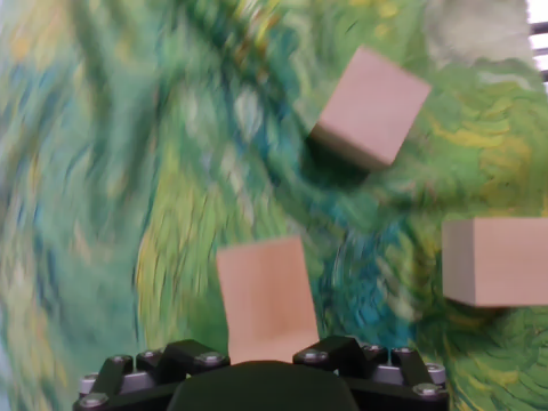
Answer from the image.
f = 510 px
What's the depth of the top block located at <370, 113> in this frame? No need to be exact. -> 14 inches, roughly.
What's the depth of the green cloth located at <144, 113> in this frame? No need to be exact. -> 15 inches, roughly.
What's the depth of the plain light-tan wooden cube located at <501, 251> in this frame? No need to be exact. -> 14 inches, roughly.
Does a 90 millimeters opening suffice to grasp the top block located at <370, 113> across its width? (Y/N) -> Y.
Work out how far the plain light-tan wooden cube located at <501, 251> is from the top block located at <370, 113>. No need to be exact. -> roughly 5 inches
